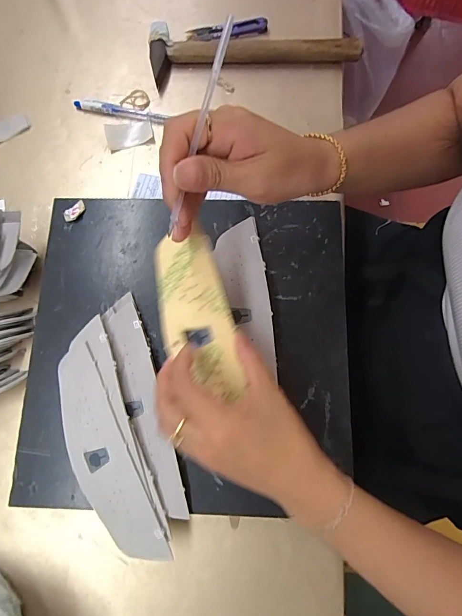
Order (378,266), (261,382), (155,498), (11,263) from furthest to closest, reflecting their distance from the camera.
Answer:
(378,266), (11,263), (155,498), (261,382)

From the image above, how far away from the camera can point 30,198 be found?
0.422 metres

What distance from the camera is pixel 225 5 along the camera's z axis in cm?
49.0

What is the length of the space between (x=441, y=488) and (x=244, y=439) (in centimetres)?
27.7

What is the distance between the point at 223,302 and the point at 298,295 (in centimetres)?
10.0

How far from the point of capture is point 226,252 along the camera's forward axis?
1.178ft

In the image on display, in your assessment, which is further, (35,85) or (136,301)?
(35,85)

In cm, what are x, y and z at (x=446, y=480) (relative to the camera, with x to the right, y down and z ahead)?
(22.0, 17.6, 38.3)

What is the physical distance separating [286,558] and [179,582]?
9.8 centimetres

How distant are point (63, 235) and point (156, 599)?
0.357m

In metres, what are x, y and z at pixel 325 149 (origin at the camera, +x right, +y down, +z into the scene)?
(0.069, -0.116, 0.274)

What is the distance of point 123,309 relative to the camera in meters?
0.355

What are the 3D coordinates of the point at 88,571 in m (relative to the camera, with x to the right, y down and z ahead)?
(-0.129, 0.238, 0.332)

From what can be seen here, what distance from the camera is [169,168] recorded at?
0.224 meters

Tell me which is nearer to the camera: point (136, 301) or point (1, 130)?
point (136, 301)

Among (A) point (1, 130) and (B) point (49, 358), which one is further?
(A) point (1, 130)

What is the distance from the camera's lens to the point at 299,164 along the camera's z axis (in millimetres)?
247

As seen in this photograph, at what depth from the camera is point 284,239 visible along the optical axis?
1.252 ft

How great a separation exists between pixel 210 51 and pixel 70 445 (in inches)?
18.33

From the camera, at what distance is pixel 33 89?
46.2 centimetres

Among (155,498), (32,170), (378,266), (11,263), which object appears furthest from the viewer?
(378,266)

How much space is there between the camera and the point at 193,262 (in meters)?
0.300

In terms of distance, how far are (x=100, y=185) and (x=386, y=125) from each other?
307 millimetres
